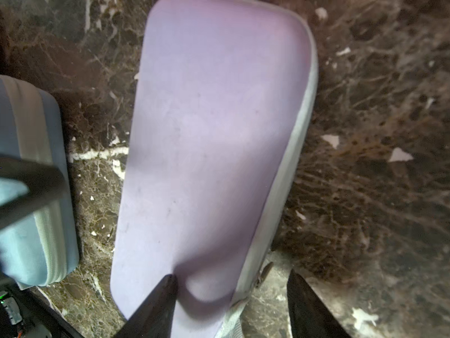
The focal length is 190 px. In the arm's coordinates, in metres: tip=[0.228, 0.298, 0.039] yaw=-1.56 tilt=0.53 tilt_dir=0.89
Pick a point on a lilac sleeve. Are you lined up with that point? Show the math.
Lilac sleeve: at (212, 140)
Where the gripper would land: (232, 282)
Gap right in the image ~ -0.006 m
Gap up in the image ~ 0.065 m
Image right, in the arm's axes = (cos(yaw), sin(yaw)) = (cos(-1.56), sin(-1.56)) = (0.011, -1.000)
Image up, in the arm's axes = (-sin(yaw), cos(yaw)) = (1.000, 0.011)
Move = gap right * image right + gap up * image up = -0.006 * (0.011, -1.000) + 0.065 * (1.000, 0.011) = (0.065, 0.007) m
Goal = tip + move = (0.228, 0.298) + (0.065, 0.007) = (0.293, 0.305) m
Distance to move = sqrt(0.065**2 + 0.007**2) = 0.065 m
Lined up (within 0.02 m)? 0.065 >= 0.02, so no
